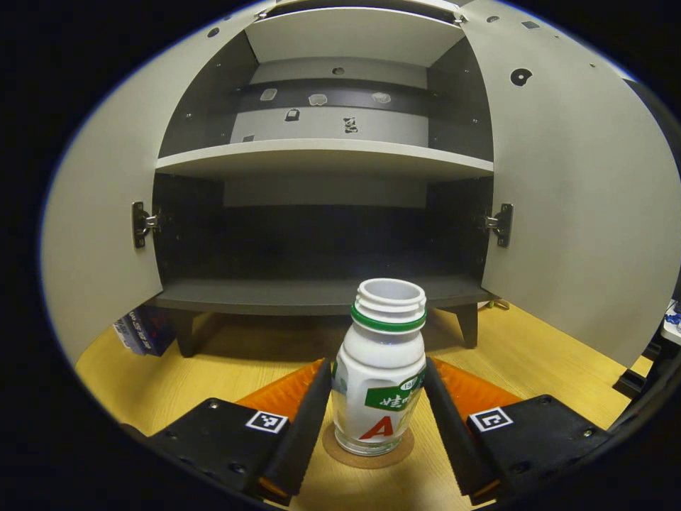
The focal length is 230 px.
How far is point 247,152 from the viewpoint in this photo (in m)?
0.202

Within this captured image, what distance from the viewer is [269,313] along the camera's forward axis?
0.242 metres

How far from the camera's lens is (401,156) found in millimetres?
221

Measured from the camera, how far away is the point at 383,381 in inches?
3.73

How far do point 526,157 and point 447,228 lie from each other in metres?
0.226

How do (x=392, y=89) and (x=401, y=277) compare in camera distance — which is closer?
(x=401, y=277)

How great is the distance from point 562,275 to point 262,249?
1.660 ft

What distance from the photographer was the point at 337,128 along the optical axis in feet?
1.526

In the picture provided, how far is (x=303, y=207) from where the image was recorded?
1.529 feet

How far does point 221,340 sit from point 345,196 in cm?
39.6

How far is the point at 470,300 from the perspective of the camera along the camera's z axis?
0.249 meters

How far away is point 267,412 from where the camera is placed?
0.071m

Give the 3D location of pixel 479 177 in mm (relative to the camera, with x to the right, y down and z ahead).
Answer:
(202, -137, 275)

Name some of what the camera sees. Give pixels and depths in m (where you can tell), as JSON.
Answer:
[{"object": "round cork coaster", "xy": [369, 462]}, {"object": "box", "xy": [138, 330]}, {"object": "white bottle", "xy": [379, 369], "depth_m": 0.097}]

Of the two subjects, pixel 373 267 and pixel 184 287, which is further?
pixel 373 267

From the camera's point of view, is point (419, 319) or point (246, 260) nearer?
point (419, 319)

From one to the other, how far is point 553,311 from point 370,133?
53.9cm

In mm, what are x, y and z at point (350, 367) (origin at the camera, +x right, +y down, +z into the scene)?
(3, 65, 104)
